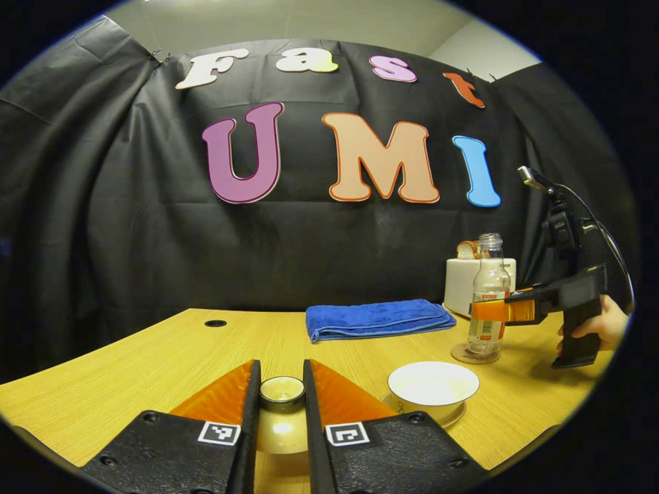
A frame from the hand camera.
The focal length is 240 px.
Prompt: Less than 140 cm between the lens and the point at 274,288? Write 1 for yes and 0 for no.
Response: 1

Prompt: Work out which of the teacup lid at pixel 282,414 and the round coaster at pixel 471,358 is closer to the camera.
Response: teacup lid

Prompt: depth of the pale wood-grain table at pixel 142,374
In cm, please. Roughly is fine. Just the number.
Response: 20

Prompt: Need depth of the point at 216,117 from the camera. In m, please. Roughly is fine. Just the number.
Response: 0.59

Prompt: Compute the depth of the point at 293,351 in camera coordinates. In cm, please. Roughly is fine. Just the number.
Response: 37

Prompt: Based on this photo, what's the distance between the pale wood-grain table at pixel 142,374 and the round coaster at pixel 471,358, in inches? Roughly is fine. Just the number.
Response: 19

